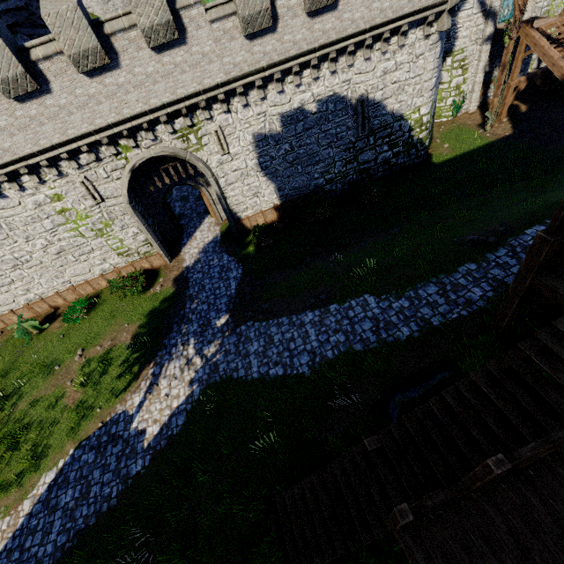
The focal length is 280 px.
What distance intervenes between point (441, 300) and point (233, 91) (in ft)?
45.1

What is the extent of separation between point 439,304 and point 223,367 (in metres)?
9.20

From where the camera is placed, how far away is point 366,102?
16344 millimetres

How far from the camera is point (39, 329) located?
17.4 metres

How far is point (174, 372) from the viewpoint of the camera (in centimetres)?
1312

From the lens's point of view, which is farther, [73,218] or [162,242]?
[162,242]

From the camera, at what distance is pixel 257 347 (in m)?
12.6

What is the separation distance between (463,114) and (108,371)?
3127cm

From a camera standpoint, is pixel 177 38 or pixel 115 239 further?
pixel 115 239

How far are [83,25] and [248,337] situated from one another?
13.8 m

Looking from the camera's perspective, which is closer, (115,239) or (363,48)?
(363,48)

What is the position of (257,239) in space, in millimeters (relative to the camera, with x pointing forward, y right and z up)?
(17953, -1543, 2721)

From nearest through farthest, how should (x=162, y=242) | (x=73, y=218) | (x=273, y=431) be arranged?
(x=273, y=431), (x=73, y=218), (x=162, y=242)

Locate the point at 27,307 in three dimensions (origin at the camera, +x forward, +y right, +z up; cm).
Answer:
(1806, -1628, -167)

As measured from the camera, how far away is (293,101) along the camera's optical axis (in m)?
15.3

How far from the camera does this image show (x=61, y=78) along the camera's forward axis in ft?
38.1

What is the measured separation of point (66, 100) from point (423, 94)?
18944 millimetres

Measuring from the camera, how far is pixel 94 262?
17.7 m

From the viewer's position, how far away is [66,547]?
9461 millimetres

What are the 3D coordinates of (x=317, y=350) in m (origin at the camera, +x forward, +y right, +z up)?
(11.33, 1.43, -2.74)

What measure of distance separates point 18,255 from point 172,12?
14.8m

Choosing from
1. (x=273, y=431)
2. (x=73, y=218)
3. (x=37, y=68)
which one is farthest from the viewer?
(x=73, y=218)

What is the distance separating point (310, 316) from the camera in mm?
12500
